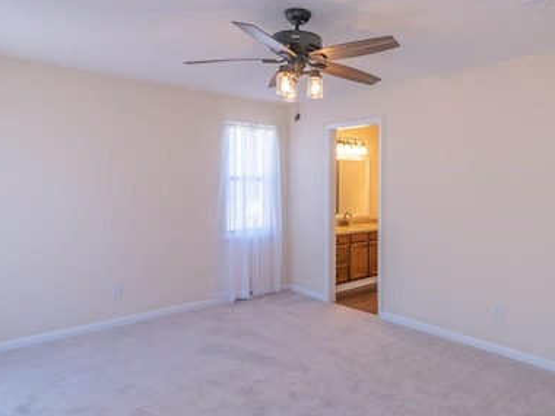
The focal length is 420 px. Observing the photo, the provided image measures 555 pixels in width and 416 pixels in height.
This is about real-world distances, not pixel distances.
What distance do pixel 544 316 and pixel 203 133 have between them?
153 inches

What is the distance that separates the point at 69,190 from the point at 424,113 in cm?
346

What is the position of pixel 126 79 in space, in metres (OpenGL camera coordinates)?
(-1.50, 1.32, -4.48)

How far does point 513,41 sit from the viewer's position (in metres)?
2.75

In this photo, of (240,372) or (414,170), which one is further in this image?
(414,170)

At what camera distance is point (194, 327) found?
447 cm

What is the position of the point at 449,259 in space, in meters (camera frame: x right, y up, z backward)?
(1.63, -0.48, -3.82)

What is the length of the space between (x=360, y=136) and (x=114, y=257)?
3.94 metres

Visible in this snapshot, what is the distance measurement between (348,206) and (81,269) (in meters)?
3.62

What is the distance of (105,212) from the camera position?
4.51 m

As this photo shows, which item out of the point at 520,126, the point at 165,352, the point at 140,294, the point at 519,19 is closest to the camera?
the point at 519,19

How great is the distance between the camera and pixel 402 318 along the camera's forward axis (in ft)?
14.1

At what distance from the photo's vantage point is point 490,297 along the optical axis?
138 inches

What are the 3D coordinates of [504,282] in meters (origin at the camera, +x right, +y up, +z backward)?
(1.94, -0.64, -3.39)

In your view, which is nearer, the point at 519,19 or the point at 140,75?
the point at 519,19

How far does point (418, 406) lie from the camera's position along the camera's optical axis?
108 inches

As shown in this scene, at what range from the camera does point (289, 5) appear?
2.35 metres

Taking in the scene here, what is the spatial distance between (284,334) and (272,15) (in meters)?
2.86

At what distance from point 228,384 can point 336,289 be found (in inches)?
105

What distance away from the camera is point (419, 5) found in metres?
2.23

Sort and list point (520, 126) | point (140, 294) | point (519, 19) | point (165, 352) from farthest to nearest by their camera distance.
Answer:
point (140, 294) → point (165, 352) → point (520, 126) → point (519, 19)

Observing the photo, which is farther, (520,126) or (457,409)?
(520,126)

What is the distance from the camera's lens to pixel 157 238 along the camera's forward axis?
15.8ft
